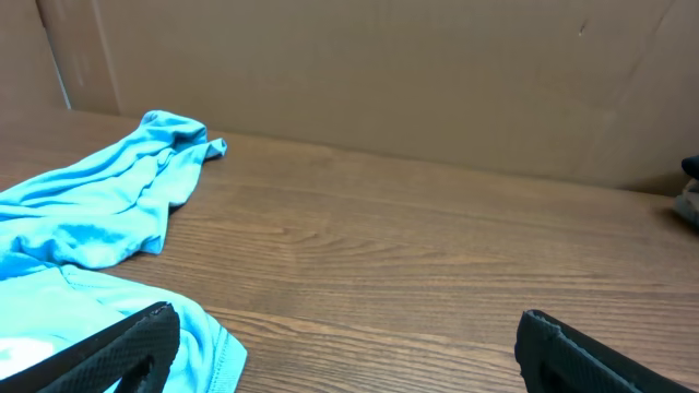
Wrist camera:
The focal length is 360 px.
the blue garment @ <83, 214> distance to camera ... 34.8 centimetres.
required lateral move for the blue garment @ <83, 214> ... Left.
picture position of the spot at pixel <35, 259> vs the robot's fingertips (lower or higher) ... Higher.
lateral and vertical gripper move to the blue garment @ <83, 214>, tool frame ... Left 26.4 centimetres and down 9.6 centimetres.
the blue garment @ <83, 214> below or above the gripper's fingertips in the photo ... Above.
